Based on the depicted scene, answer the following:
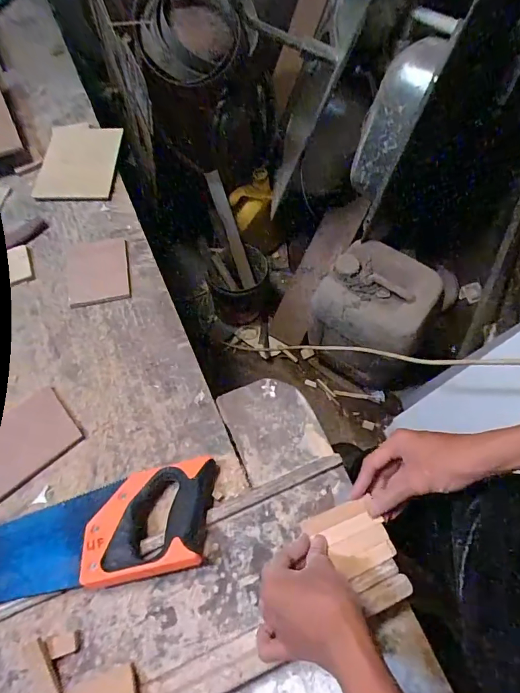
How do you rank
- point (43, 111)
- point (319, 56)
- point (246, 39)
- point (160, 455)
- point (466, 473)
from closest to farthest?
point (466, 473)
point (160, 455)
point (43, 111)
point (319, 56)
point (246, 39)

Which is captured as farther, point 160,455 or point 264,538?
point 160,455

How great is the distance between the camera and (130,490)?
19.05 inches

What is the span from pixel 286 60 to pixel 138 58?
34.2 cm

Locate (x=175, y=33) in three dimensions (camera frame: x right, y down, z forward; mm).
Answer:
(-216, -802, 1090)

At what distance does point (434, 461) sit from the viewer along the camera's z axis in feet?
1.396

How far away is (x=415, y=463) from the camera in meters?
0.440

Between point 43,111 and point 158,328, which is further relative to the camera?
point 43,111

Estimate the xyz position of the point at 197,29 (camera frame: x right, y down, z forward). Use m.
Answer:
(-0.156, -0.795, 1.065)

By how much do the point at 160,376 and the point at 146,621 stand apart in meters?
0.279

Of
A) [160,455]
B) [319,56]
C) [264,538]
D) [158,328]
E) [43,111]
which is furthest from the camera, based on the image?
[319,56]

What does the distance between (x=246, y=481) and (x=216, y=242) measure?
0.890 metres

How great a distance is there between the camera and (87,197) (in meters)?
0.715

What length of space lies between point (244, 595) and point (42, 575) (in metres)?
0.209

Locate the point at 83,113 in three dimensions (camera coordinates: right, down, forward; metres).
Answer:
(-0.344, -0.454, 0.829)

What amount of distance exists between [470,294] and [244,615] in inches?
50.07

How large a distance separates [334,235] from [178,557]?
114.5 centimetres

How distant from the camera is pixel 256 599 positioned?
17.54 inches

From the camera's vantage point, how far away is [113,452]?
52.9 cm

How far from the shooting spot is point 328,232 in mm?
1380

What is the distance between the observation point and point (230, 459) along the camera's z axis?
52.5 centimetres

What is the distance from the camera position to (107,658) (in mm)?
423

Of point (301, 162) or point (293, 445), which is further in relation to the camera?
point (301, 162)
